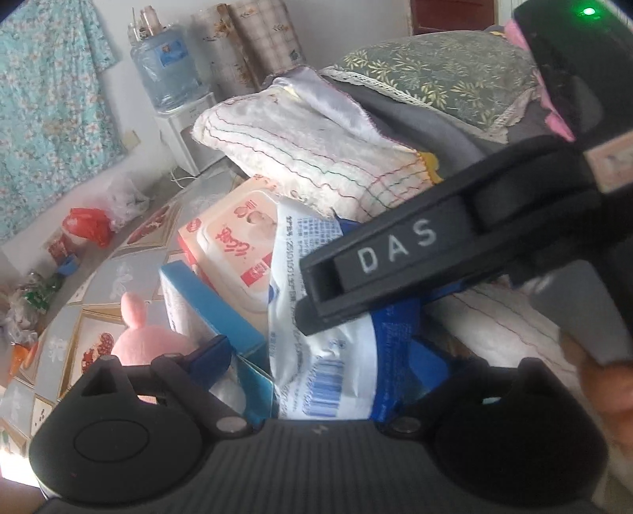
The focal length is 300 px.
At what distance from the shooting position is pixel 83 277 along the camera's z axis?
44.04 inches

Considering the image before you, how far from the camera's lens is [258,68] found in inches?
52.21

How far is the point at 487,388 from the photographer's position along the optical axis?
3.10 inches

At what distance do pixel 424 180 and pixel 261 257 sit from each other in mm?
122

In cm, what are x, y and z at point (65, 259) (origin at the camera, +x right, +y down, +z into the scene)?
(-139.9, -5.9, 119.8)

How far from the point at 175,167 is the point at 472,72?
1.57 meters

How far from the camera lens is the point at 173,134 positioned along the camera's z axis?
3.904ft

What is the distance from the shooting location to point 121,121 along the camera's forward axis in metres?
1.12

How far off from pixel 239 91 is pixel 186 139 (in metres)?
0.39

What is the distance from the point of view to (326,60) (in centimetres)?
160.7

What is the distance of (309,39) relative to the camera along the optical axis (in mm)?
1438

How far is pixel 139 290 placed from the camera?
279mm

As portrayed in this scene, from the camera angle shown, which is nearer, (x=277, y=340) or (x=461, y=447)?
(x=461, y=447)

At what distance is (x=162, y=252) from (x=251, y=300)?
19.6 cm

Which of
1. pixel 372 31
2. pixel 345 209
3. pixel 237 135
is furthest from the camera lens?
pixel 372 31

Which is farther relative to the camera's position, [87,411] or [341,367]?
[341,367]

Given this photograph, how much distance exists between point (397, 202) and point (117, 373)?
6.74 inches

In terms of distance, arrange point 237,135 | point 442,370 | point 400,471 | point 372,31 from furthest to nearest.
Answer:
point 372,31, point 237,135, point 442,370, point 400,471

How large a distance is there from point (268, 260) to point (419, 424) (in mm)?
147

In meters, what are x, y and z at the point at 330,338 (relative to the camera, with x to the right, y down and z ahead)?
(0.005, 0.029, 0.125)

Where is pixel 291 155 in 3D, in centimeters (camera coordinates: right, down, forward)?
(-2.2, -9.1, 22.3)

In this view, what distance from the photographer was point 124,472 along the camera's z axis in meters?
0.04
